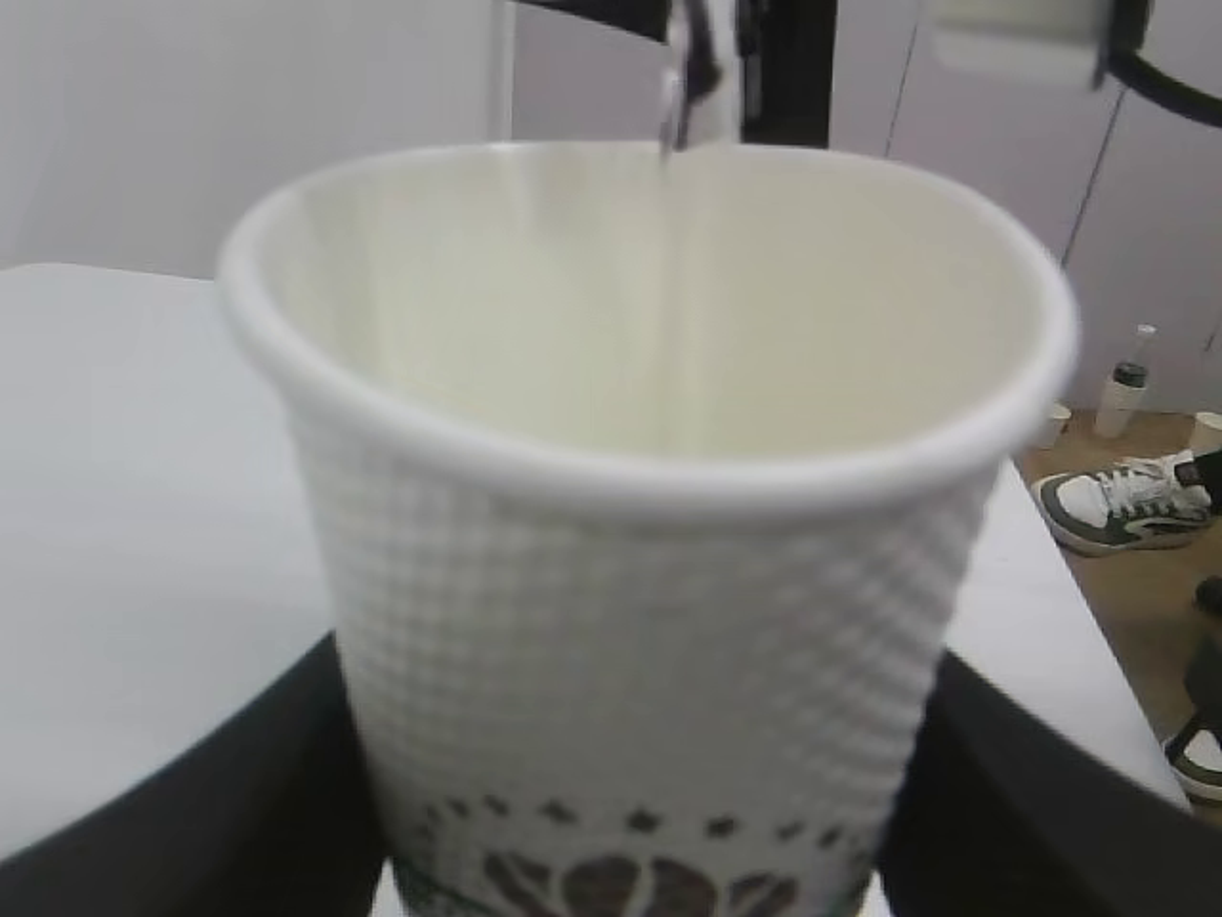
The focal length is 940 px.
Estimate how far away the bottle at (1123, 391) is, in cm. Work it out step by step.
True size ≈ 22.2 cm
Endpoints: (1101, 436), (1155, 329)
Size in the image = √((1155 - 1101)² + (436 - 329)²) = 120 px
Depth = focal length · true size / size in the image = 940 · 22.2 / 120 = 173.9 cm
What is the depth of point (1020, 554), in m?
0.416
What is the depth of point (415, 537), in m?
0.063
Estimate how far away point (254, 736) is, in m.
0.080
